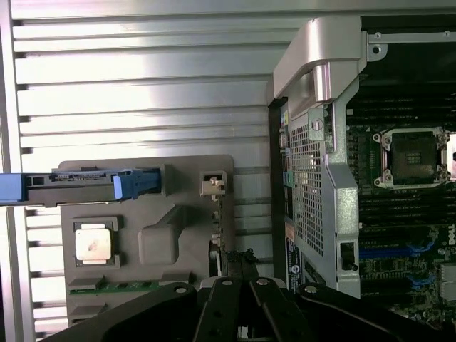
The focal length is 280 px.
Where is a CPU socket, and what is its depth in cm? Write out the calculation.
Pixel: (414, 152)
Edges: (381, 159), (446, 157)
Size in pixels = sqrt((446 - 381)^2 + (159 - 157)^2) = 65 px
True size ≈ 8.2 cm
Depth = focal length * true size / size in pixels = 280 * 8.2 / 65 = 35.3 cm
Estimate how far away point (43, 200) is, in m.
0.201
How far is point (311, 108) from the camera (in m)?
0.208
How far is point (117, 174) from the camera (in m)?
0.206
